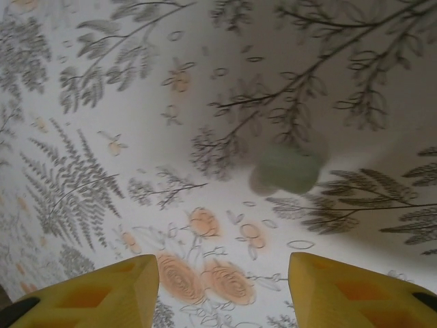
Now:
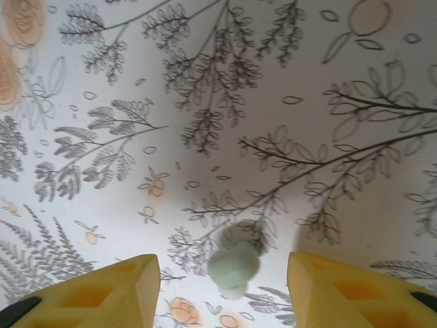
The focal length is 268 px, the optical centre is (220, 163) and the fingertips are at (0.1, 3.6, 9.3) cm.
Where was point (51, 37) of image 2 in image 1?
out of view
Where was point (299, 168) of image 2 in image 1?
[345, 35]
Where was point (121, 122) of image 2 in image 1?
[145, 6]
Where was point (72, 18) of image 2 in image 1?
out of view
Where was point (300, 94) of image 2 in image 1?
out of view
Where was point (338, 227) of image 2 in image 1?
[385, 107]
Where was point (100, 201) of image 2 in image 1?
[122, 106]
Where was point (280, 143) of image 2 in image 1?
[324, 5]
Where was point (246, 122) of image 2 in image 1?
out of view
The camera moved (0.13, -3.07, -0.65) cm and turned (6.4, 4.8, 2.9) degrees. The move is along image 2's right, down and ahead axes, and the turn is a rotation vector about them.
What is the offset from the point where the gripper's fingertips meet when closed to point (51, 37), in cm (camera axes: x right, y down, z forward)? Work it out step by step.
In image 1: out of view, so can't triangulate
Depth by eye: about 11.5 cm
Right of the camera: about -7.4 cm
Down from the camera: about -5.5 cm
Offset = (right, down, depth) - fingertips = (-7.4, -5.5, 11.5) - (0.1, 3.6, 9.3) = (-7.5, -9.1, 2.2) cm
Would closing now pinch that exact spot? no
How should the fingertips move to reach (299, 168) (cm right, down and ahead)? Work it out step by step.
In image 1: (345, 35)
Lens distortion: small
With the camera's turn undone = (345, 35) rotated by (-6.4, -4.8, -2.9) degrees = (308, 68)
Disparity in y = 68 - 168 = -100 px
Pixels from centre = 68 - 163 = -95 px
Depth = (focal length * move down - pixels from centre * move ahead) / disparity = (268 * (-3.07) - (-95) * (-0.65)) / (-100) = (-822.76 - 61.75) / (-100) = -884.51 / (-100) = 8.8 cm
Right of the camera = (x - centre x) * depth / focal length = (299 - 220) * 8.8 / 268 = 2.6 cm
Down from the camera = (y - centre y) * depth / focal length = (168 - 163) * 8.8 / 268 = 0.2 cm
Offset = (right, down, depth) - fingertips = (2.6, 0.2, 8.8) - (0.1, 3.6, 9.3) = (2.5, -3.4, -0.5) cm
Would closing now pinch that exact spot? no
